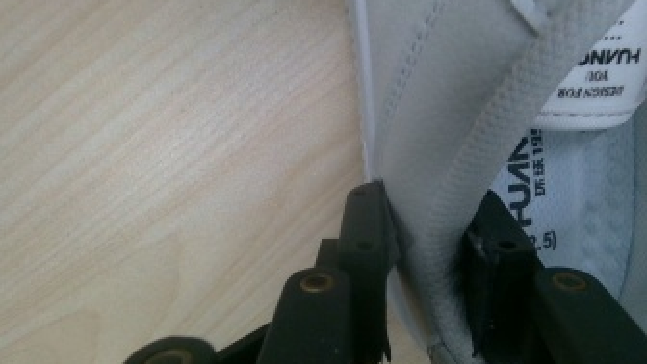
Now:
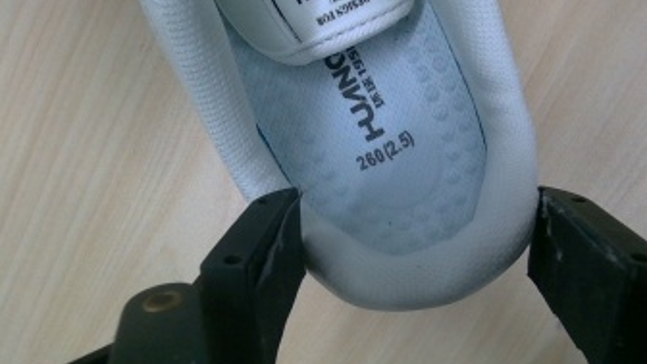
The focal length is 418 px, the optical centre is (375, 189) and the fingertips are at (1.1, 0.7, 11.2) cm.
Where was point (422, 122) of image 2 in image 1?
[573, 228]
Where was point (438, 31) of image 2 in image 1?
[629, 142]
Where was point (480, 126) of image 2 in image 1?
[629, 257]
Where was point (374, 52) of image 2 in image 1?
[558, 136]
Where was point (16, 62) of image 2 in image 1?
out of view
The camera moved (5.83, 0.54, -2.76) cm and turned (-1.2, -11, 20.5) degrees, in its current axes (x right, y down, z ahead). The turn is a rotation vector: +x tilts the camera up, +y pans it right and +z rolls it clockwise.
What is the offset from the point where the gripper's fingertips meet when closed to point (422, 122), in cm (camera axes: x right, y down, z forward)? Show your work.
Match in image 1: (573, 228)
Lens distortion: small
Corrected for the turn = (573, 228) rotated by (1.2, 11, -20.5) degrees = (681, 128)
Disparity in x = 681 − 422 = 259 px
Pixels from centre = 681 − 375 = 306 px
Depth = (focal length × move right − pixels from centre × move ahead) ÷ disparity = (418 × 5.83 − 306 × (-2.76)) ÷ 259 = (2436.94 − (-844.56)) ÷ 259 = 3281.5 ÷ 259 = 12.7 cm
Right of the camera = (x − centre x) × depth ÷ focal length = (422 − 375) × 12.7 ÷ 418 = 1.4 cm
Down from the camera = (y − centre y) × depth ÷ focal length = (122 − 189) × 12.7 ÷ 418 = -2.0 cm
From the fingertips = (right, down, depth) − fingertips = (1.4, -2.0, 12.7) − (1.1, 0.7, 11.2) = (0.3, -2.7, 1.5) cm
Between the fingers? no
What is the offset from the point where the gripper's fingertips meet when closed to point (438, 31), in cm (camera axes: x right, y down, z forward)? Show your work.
Match in image 1: (629, 142)
Lens distortion: small
Corrected for the turn = (629, 142) rotated by (1.2, 11, -20.5) degrees = (713, 11)
Disparity in x = 713 − 438 = 275 px
Pixels from centre = 713 − 375 = 338 px
Depth = (focal length × move right − pixels from centre × move ahead) ÷ disparity = (418 × 5.83 − 338 × (-2.76)) ÷ 275 = (2436.94 − (-932.88)) ÷ 275 = 3369.82 ÷ 275 = 12.3 cm
Right of the camera = (x − centre x) × depth ÷ focal length = (438 − 375) × 12.3 ÷ 418 = 1.9 cm
Down from the camera = (y − centre y) × depth ÷ focal length = (31 − 189) × 12.3 ÷ 418 = -4.6 cm
From the fingertips = (right, down, depth) − fingertips = (1.9, -4.6, 12.3) − (1.1, 0.7, 11.2) = (0.8, -5.3, 1.1) cm
Between the fingers? no
